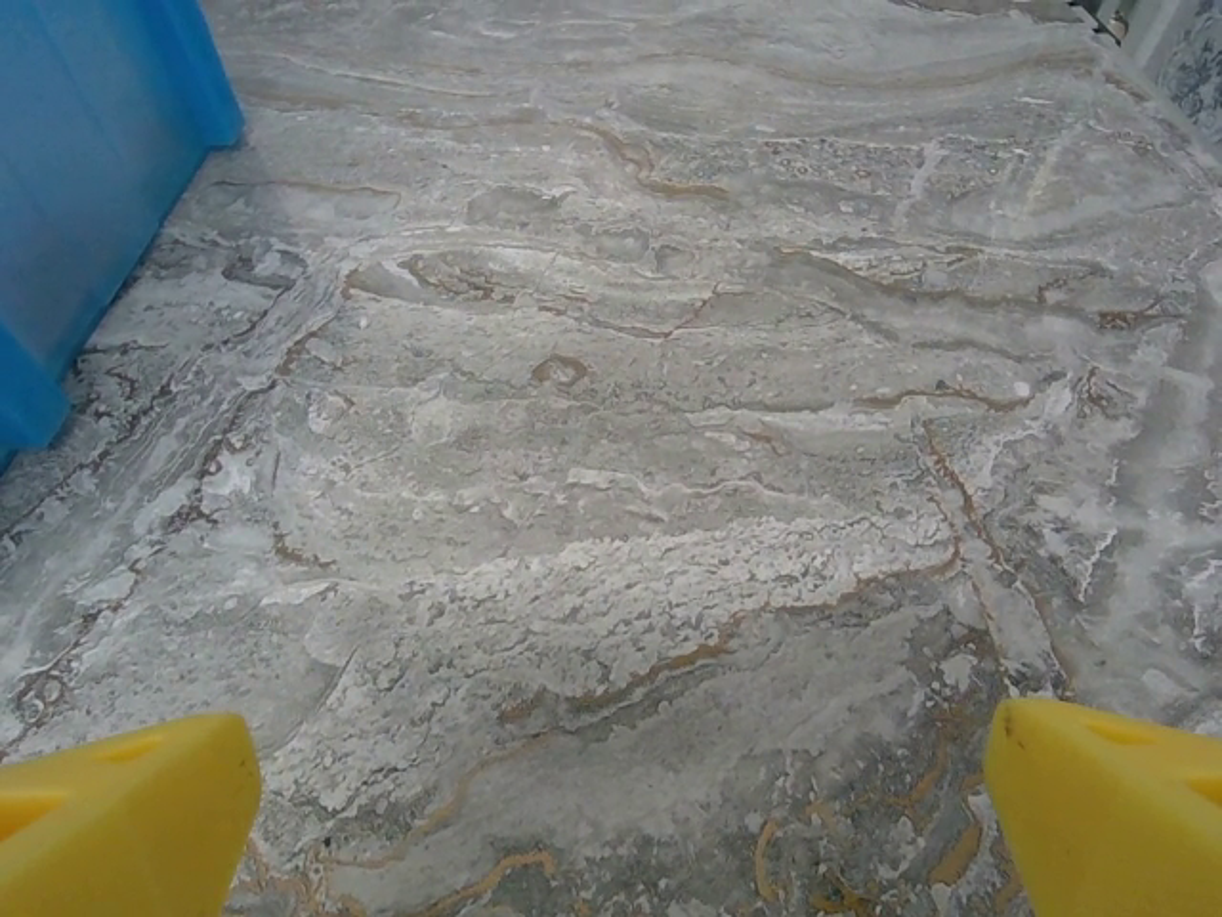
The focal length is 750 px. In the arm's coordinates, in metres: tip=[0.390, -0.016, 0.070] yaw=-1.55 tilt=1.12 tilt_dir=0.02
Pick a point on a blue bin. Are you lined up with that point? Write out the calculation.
Blue bin: at (117, 96)
Spot straight below the gripper: (623, 839)
Error right in the picture ≈ -0.144 m
Error up in the picture ≈ 0.190 m
Picture right, in the arm's axes = (cos(yaw), sin(yaw)) = (cos(-1.55), sin(-1.55)) = (0.021, -1.000)
Picture up, in the arm's axes = (-sin(yaw), cos(yaw)) = (1.000, 0.021)
Move = error right × picture right + error up × picture up = -0.144 × (0.021, -1.000) + 0.190 × (1.000, 0.021) = (0.187, 0.148) m
Target = tip + move = (0.390, -0.016) + (0.187, 0.148) = (0.577, 0.132) m
Length of the move = √(0.187² + 0.148²) = 0.238 m
Lined up (within 0.02 m)? 0.238 ≥ 0.02, so no
